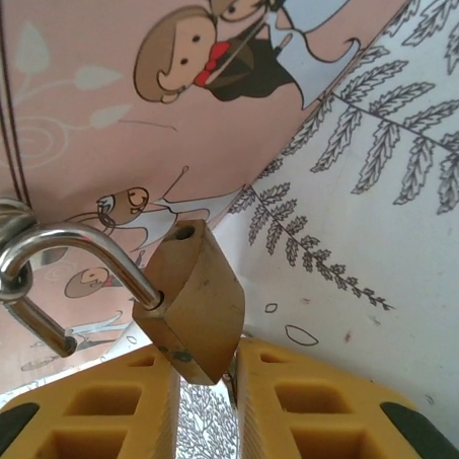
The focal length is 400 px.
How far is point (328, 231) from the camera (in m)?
0.079
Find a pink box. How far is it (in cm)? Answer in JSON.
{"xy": [83, 74], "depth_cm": 5.2}
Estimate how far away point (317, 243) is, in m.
0.082
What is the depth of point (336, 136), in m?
0.075
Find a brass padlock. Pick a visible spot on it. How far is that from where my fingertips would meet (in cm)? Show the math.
Where the fingertips would meet: at (208, 360), depth ≈ 9.4 cm
Brass padlock: at (195, 297), depth ≈ 7.5 cm
Forward = object depth - fingertip depth = 7.5 - 9.4 = -1.9 cm
Right of the fingertips ≈ -0.3 cm
Down from the fingertips ≈ -1.9 cm
Total distance = √(forward² + right² + down²) = √((-1.9)² + (-0.3)² + (-1.9)²) = 2.7 cm
